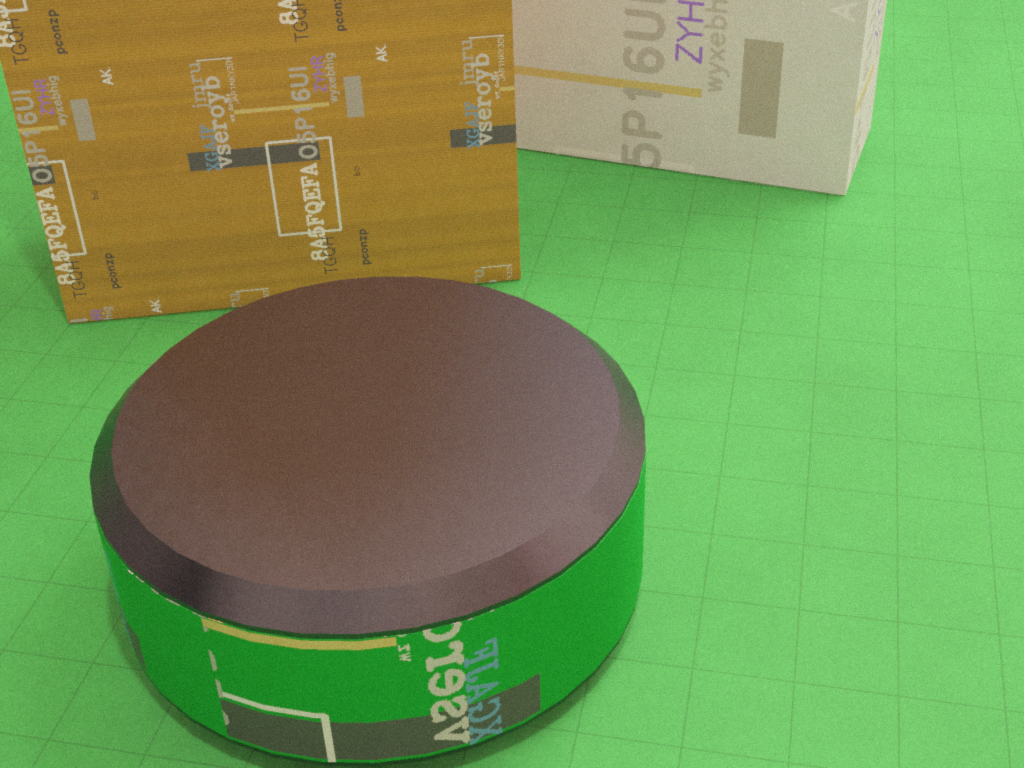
how far the can at (374, 518) from the surface at (482, 217)
I need it in millimeters.
Answer: 116 mm.
Tell me the distance from the viewpoint to the can at (374, 518). I need it in millimeters.
Answer: 201 mm.
What is the Euclidean distance between the surface at (443, 462) and the surface at (398, 94) (millimeters)?
Answer: 101 mm.
How far from the surface at (0, 79) is the surface at (512, 449) (millimeters)?
Answer: 260 mm.
If I drew a straight line from the surface at (10, 106) to the surface at (182, 216), how long would it be (millimeters)?
Answer: 128 mm.
Is the surface at (182, 216) nearer than 650 mm to the camera or not? Reply YES or NO.
Answer: YES.
the surface at (443, 462) further from lens than the surface at (398, 94)
Reply YES or NO.
Answer: NO.
How far into the scene is the surface at (512, 449), counting from the camera (millimeters)?
Answer: 212 mm.
